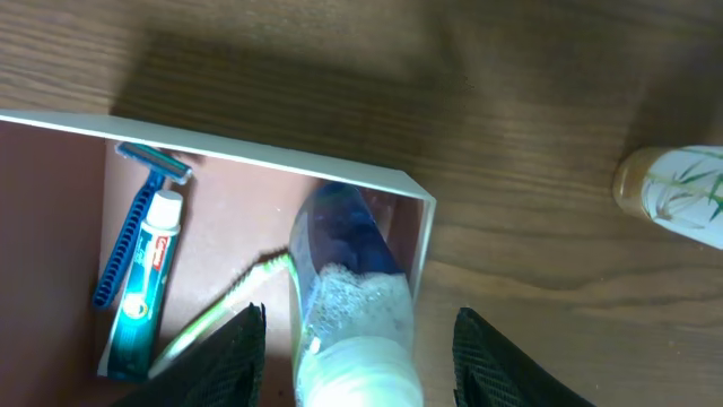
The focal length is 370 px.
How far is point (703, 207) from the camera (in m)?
0.175
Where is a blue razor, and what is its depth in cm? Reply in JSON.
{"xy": [125, 231], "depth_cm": 22.3}
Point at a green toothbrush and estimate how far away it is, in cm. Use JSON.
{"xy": [215, 314], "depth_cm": 24.2}
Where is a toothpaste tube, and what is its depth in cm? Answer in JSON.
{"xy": [148, 282], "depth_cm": 21.8}
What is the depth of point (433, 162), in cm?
23.1
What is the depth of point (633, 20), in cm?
21.8
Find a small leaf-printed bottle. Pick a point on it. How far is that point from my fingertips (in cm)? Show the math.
Where the fingertips would meet: at (357, 336), depth: about 9.5 cm
Small leaf-printed bottle: at (672, 195), depth: about 19.0 cm
Ahead = object depth - fingertip depth = 19.0 - 9.5 = 9.5 cm
Right of the fingertips: about 16.5 cm
Down from the fingertips: about -3.8 cm
Distance = sqrt(ahead^2 + right^2 + down^2) = sqrt(9.5^2 + 16.5^2 + (-3.8)^2) = 19.4 cm
